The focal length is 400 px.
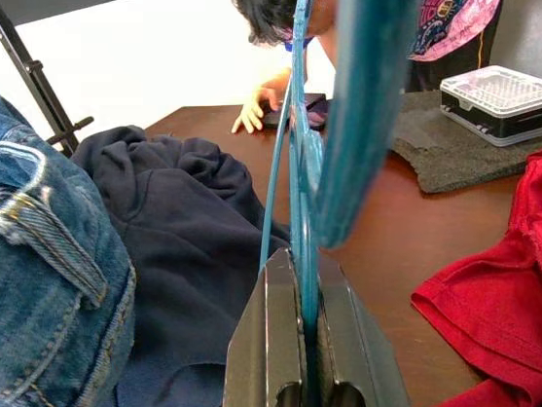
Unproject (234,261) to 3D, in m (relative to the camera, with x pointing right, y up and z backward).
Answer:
(-0.025, -0.039, -0.266)

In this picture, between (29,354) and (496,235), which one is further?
(496,235)

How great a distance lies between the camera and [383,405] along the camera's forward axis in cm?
6.1

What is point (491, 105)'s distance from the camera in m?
0.458

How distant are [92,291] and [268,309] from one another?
0.111 meters

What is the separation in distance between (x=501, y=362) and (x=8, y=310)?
0.270 meters

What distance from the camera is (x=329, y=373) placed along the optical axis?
66mm

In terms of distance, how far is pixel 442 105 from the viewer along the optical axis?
558 millimetres

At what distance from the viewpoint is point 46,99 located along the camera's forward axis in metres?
1.001

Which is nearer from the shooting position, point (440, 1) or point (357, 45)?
point (357, 45)

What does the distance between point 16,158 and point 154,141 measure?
20.6 cm

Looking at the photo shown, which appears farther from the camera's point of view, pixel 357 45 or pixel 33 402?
pixel 33 402

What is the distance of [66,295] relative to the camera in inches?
5.82

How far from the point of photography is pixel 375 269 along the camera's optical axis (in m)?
0.359

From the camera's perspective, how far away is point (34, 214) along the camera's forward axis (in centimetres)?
13.5

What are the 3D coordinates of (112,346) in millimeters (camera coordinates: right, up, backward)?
(-69, -62, -168)

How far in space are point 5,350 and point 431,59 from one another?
98.8 cm

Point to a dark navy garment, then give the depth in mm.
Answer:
(183, 263), 239 mm
